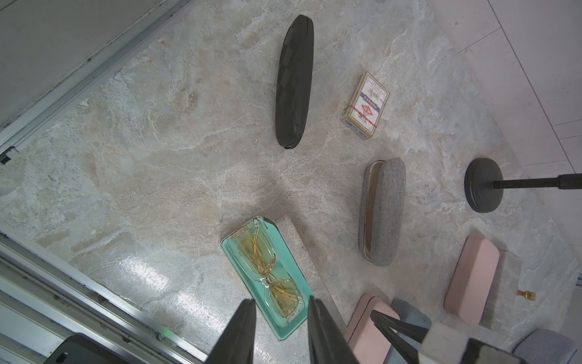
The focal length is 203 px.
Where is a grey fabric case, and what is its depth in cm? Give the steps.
Position in the image: (383, 211)
Endpoints: (375, 264), (386, 160)
Size in the image = sqrt((386 - 375)^2 + (264 - 160)^2) = 105 px
True size: about 15.6 cm
Distance = focal length * true size / size in the image = 203 * 15.6 / 105 = 30.2 cm
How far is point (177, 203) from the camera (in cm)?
25.9
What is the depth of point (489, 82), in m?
0.457
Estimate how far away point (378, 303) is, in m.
0.329
